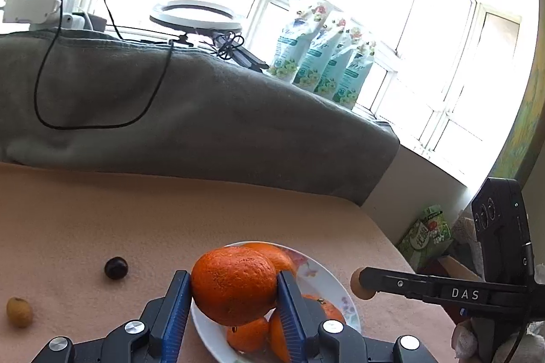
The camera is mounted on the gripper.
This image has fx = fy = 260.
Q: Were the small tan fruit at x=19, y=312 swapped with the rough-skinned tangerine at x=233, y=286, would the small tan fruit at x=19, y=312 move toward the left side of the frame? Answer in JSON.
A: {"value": "no"}
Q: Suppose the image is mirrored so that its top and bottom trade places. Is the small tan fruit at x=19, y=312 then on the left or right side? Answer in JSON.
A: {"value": "left"}
